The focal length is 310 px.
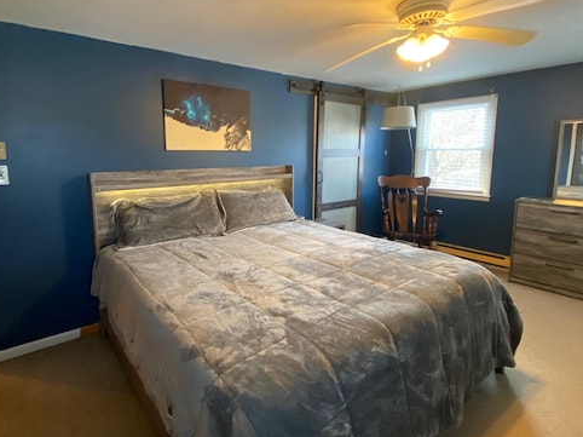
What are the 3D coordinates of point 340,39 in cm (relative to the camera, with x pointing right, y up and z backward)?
(36, 136, -234)

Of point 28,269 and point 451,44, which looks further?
point 451,44

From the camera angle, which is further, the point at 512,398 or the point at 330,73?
the point at 330,73

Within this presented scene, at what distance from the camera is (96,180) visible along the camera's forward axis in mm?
2198

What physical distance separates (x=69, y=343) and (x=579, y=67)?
16.8 feet

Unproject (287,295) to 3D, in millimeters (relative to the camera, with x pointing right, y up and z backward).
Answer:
(-32, -353, -1492)

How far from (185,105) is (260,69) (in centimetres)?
95

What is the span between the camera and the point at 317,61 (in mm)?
2886

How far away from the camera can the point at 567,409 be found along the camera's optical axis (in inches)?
76.0

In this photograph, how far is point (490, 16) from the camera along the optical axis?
81.4 inches

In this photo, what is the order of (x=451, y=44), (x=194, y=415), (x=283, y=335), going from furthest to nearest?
(x=451, y=44), (x=283, y=335), (x=194, y=415)

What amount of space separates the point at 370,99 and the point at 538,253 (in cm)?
251

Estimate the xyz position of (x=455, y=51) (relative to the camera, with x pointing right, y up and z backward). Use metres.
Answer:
(1.38, 1.44, -2.78)

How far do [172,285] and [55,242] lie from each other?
1.27 metres

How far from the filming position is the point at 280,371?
101cm

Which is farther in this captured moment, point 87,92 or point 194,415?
point 87,92

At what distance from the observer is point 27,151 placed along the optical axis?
1929 mm

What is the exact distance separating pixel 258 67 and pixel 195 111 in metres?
0.84

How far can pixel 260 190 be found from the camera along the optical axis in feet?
10.4

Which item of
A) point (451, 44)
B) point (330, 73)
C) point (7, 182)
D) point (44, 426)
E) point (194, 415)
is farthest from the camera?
point (330, 73)

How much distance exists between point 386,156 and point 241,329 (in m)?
4.17

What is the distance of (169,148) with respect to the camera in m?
2.61

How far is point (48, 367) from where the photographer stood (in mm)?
1976
